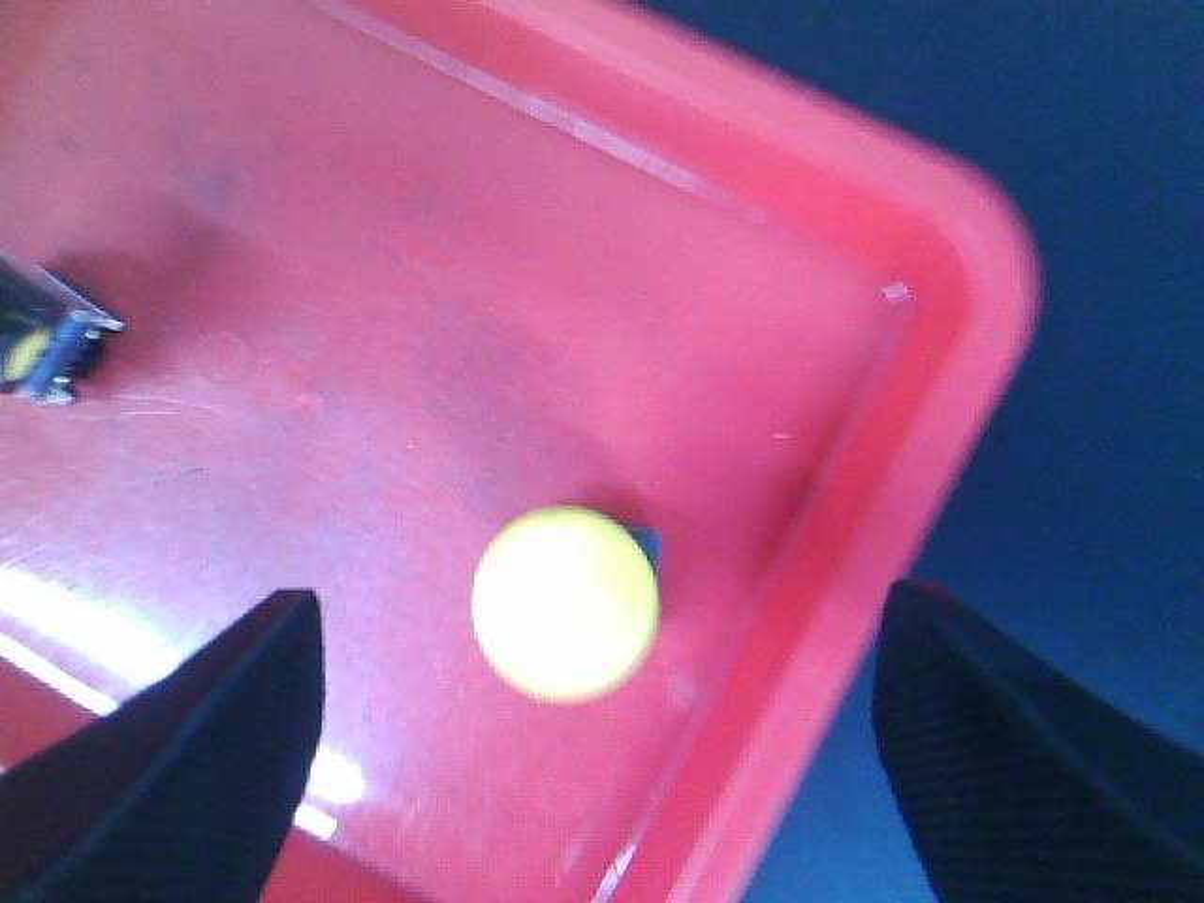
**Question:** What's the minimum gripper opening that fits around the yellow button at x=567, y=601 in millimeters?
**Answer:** 39 mm

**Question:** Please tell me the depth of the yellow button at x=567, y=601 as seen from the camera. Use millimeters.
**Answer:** 196 mm

